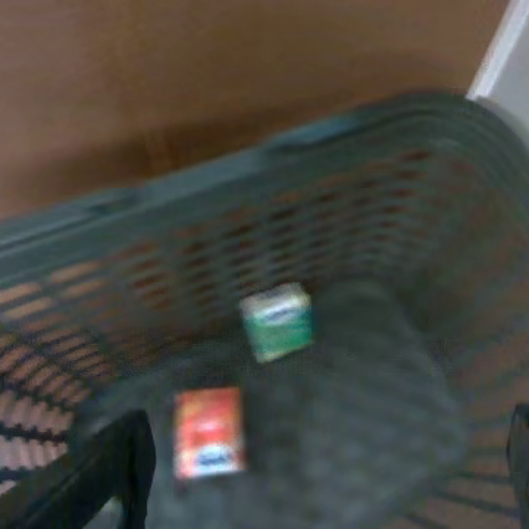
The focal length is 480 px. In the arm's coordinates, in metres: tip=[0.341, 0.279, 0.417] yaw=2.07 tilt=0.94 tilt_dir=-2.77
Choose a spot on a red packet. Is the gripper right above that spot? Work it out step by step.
Red packet: at (207, 435)
Where the gripper would land: (264, 493)
Gap right in the image ≈ -0.054 m
Gap up in the image ≈ 0.045 m
Image right, in the arm's axes = (cos(yaw), sin(yaw)) = (cos(2.07), sin(2.07)) = (-0.479, 0.878)
Image up, in the arm's axes = (-sin(yaw), cos(yaw)) = (-0.878, -0.479)
Move = gap right · image right + gap up · image up = -0.054 · (-0.479, 0.878) + 0.045 · (-0.878, -0.479) = (-0.014, -0.069) m
Goal = tip + move = (0.341, 0.279) + (-0.014, -0.069) = (0.327, 0.210) m
Distance to move = √((-0.014)² + (-0.069)²) = 0.070 m
Lined up (within 0.02 m)? 0.070 ≥ 0.02, so no
